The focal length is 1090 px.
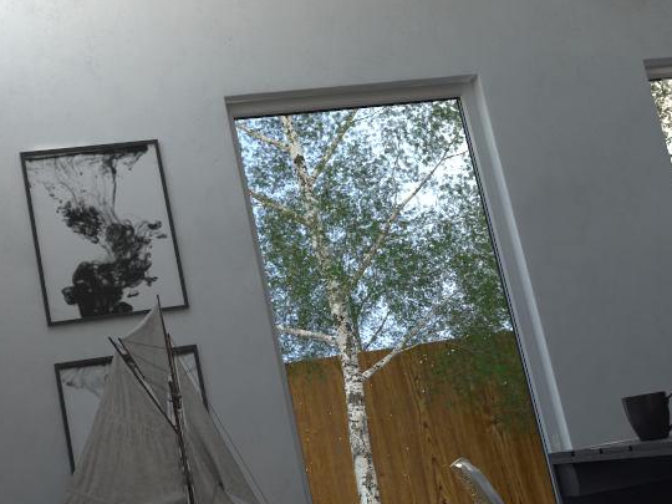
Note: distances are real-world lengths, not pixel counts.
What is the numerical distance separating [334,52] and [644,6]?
1308mm

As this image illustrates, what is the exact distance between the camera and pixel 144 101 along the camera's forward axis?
3.65 metres

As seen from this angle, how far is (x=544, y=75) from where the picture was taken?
14.1 feet

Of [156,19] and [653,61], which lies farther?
[653,61]

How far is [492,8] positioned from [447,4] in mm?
180

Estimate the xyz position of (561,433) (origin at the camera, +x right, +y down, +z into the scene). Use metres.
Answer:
(0.75, 0.63, 4.00)

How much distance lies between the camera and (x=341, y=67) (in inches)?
156

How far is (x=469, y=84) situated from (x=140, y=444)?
2008 mm

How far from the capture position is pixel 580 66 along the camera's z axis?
4.36m

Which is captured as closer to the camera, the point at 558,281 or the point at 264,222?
the point at 264,222

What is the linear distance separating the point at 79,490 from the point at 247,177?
4.60ft

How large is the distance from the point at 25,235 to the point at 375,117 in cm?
139

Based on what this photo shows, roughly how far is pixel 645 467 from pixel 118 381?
1386 mm

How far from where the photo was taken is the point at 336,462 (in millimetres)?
3709

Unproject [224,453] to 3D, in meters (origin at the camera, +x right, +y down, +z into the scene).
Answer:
(-0.31, 0.56, 3.01)

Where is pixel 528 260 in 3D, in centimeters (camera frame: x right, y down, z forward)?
(65, 3, 407)

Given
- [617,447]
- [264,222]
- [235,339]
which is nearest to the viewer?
[617,447]

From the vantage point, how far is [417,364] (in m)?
3.91

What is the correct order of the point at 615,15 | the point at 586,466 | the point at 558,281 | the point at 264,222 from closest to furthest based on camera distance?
the point at 586,466, the point at 264,222, the point at 558,281, the point at 615,15

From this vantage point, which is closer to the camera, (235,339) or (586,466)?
(586,466)

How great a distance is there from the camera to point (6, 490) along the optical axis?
3175mm

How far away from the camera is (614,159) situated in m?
4.31

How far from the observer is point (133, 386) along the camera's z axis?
2946 millimetres
